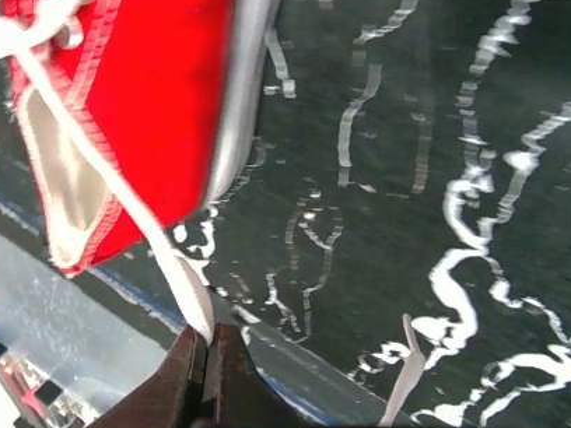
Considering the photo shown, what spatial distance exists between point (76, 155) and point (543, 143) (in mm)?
147

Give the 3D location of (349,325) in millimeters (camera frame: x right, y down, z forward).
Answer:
(30, 54, 291)

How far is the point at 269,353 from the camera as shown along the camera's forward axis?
36.0 centimetres

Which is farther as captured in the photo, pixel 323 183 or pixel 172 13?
pixel 323 183

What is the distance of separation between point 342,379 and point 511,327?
0.122 meters

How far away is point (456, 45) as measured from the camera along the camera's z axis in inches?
6.84

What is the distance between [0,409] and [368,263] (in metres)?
1.034

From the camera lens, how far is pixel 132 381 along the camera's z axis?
0.568 metres

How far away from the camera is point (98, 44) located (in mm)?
166

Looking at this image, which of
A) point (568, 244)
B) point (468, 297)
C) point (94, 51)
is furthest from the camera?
point (468, 297)

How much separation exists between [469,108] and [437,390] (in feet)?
0.505

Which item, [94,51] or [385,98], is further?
[385,98]

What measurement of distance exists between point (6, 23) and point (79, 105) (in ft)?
0.096

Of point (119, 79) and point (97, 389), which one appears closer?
point (119, 79)

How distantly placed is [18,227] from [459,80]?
383 mm

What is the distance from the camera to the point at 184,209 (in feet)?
0.798

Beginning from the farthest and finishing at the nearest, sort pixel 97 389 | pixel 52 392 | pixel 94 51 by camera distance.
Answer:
pixel 52 392
pixel 97 389
pixel 94 51

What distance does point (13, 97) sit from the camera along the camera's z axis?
0.332 meters

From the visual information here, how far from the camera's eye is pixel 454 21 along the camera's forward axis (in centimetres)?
17.0

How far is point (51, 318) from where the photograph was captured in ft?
1.934

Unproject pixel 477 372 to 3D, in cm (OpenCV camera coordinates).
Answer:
(8.1, 6.8, 25.9)

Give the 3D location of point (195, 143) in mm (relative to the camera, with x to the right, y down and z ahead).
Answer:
(-32, -25, 215)

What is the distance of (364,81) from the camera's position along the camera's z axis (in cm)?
19.8
